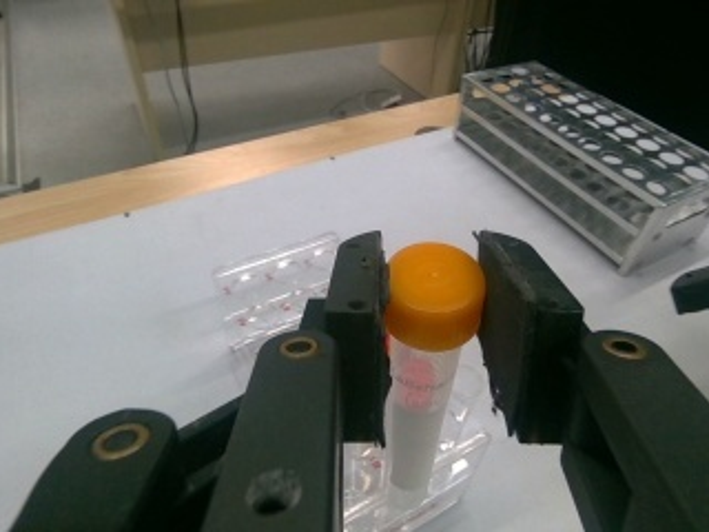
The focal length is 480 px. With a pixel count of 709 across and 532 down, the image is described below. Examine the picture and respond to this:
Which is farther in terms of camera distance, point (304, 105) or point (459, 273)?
point (304, 105)

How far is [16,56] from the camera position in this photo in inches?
91.03

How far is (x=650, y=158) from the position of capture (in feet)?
1.236

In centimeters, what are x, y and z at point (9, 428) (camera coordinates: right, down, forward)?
(-19.5, 9.3, 28.2)

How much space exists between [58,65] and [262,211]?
2395mm

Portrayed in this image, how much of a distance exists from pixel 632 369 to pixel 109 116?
7.219 feet

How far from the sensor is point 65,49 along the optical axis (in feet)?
7.846

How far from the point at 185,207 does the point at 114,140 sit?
63.08 inches

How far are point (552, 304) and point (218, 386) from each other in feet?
0.869

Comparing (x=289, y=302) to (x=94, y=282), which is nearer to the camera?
(x=289, y=302)

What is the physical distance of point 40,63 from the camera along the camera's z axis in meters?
2.270

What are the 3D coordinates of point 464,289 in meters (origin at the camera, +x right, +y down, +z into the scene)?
(0.023, 0.005, 0.098)

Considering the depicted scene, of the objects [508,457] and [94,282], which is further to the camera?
[94,282]

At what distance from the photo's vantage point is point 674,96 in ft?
3.319

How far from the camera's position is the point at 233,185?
0.457m

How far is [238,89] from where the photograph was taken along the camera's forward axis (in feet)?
6.923

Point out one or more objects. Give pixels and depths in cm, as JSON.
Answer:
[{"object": "orange cap", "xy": [437, 295], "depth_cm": 9.6}]

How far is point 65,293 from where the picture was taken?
356mm
